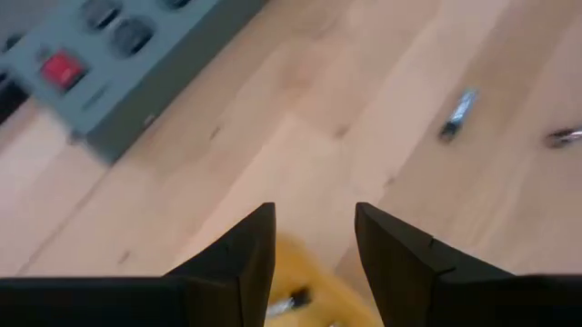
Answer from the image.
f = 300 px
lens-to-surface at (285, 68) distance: 24.5 cm.
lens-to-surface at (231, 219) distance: 21.2 cm.
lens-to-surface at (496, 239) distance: 19.2 cm.
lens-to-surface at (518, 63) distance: 22.8 cm.
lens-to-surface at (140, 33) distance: 21.4 cm.
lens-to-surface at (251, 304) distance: 6.8 cm.
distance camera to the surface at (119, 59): 21.2 cm.
